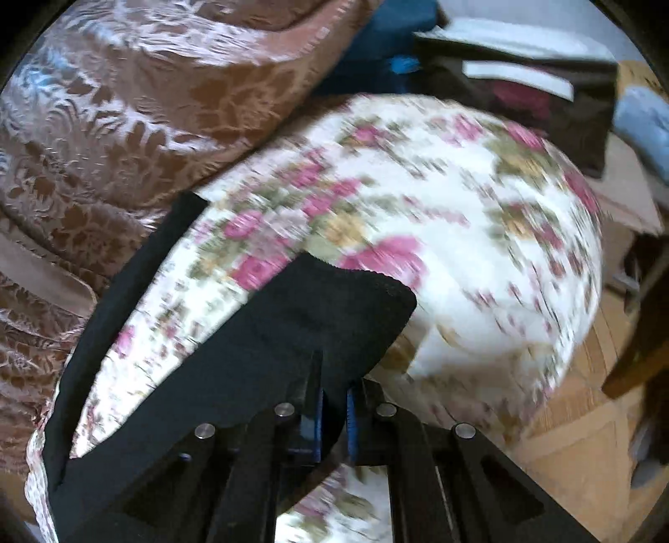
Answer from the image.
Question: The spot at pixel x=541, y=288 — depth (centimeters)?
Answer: 14.4

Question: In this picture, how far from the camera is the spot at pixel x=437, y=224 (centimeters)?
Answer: 19.8

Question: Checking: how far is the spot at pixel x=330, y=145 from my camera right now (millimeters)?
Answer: 332

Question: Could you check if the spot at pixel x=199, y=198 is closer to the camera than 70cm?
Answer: Yep

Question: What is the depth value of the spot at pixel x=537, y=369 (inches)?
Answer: 4.7

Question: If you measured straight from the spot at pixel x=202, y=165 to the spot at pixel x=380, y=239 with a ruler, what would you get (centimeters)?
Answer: 38.5

